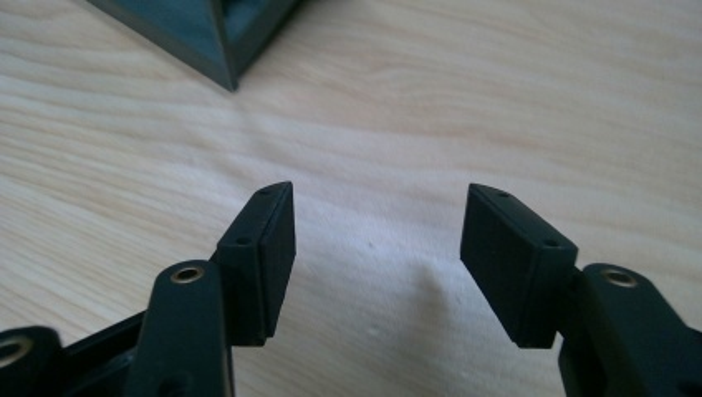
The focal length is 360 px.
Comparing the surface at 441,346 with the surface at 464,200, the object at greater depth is the surface at 464,200.
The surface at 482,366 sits 10.7 cm from the camera.
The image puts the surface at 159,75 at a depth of 15.3 cm.
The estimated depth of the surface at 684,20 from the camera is 19.4 cm.
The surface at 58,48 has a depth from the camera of 15.7 cm.
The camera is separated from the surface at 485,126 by 15.1 cm.
